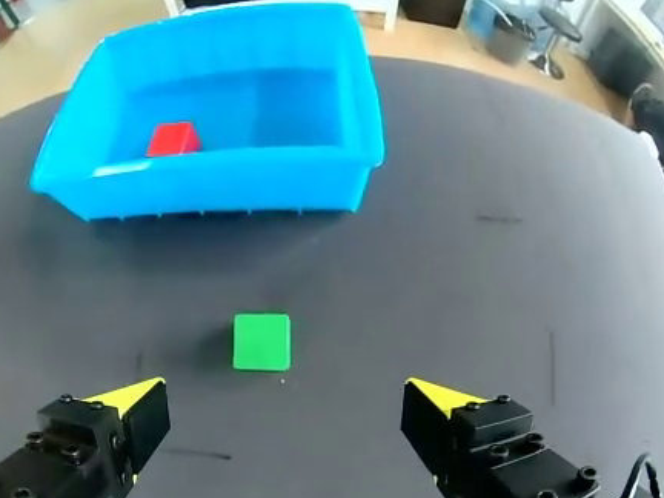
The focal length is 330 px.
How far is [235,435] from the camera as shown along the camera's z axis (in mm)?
169

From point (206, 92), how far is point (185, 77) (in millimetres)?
34

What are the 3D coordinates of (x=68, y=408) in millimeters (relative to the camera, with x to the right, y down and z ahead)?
(-65, 39, 54)

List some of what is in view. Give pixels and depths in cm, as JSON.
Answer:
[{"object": "red cube", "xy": [172, 139], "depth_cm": 20.2}, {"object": "blue plastic box", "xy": [208, 192], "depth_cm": 18.7}]

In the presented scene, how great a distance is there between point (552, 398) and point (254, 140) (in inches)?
12.06

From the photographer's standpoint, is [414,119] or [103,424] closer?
[103,424]

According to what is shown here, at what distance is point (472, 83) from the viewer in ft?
0.949

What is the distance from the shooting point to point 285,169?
6.66 inches

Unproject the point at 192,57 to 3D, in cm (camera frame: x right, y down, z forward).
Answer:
(-11.9, -17.7, 23.9)

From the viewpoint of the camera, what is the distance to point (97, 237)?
0.206 m

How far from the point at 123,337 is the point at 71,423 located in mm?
161

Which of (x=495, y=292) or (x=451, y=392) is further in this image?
(x=495, y=292)

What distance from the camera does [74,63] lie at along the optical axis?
1261 millimetres

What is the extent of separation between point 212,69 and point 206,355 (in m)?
0.248

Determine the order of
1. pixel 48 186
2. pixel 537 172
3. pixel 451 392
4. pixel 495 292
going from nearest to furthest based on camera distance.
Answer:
pixel 451 392 → pixel 48 186 → pixel 495 292 → pixel 537 172

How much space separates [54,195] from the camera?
161mm

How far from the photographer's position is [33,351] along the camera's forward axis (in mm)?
166

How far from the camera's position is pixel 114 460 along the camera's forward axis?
5.2cm
